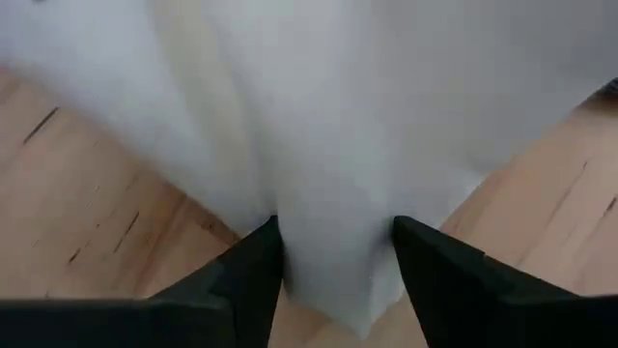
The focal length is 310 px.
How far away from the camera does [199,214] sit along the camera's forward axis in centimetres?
10.7

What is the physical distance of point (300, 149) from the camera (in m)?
0.105

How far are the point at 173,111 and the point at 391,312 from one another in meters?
0.106

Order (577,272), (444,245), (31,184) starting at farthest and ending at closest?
(577,272) > (31,184) > (444,245)

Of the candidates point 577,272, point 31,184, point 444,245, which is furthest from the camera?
point 577,272

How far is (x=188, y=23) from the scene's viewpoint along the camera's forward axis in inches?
3.85

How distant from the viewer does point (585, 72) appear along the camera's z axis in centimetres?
10.7

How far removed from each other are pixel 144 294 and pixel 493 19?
150 mm

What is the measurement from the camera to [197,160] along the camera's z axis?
0.341ft

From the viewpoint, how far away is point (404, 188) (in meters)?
0.109

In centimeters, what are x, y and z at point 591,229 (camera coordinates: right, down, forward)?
(11.2, 2.1, 12.4)

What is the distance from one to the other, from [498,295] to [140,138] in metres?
0.106

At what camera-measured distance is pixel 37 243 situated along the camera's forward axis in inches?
4.03

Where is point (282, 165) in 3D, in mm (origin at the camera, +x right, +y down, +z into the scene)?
(-10, -4, 105)

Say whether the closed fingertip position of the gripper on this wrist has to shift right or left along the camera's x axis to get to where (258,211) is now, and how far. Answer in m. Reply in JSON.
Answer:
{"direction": "left", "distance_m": 0.029}

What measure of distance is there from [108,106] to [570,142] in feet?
0.544

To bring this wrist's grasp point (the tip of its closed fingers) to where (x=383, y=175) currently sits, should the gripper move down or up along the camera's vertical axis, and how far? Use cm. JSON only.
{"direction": "up", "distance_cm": 2.0}

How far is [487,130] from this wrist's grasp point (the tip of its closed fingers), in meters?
0.063

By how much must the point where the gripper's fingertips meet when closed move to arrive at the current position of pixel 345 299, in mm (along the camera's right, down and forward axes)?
(2, 26, 5)

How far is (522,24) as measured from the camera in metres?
0.103

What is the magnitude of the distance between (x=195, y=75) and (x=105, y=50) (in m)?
0.028

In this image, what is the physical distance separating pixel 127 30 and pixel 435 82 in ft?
0.331

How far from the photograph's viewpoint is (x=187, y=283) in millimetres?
61

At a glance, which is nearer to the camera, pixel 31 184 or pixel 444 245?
pixel 444 245

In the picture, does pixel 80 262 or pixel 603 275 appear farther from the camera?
pixel 603 275

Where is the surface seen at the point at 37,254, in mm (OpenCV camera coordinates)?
(-91, 26, 103)
